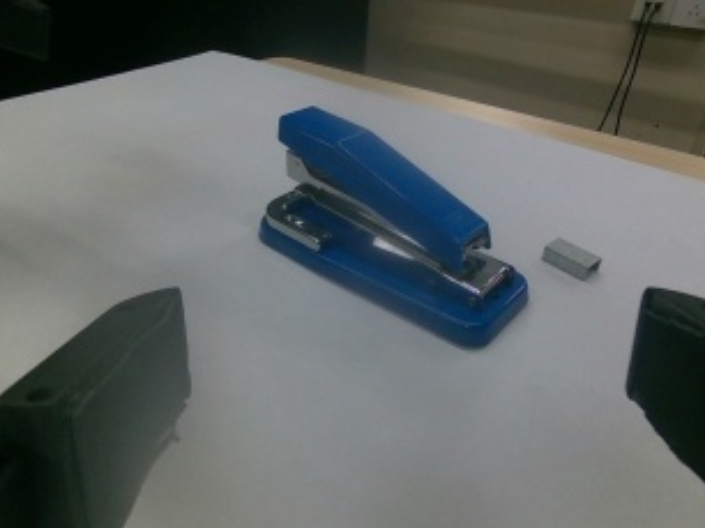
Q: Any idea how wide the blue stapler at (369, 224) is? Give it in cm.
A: 5.9
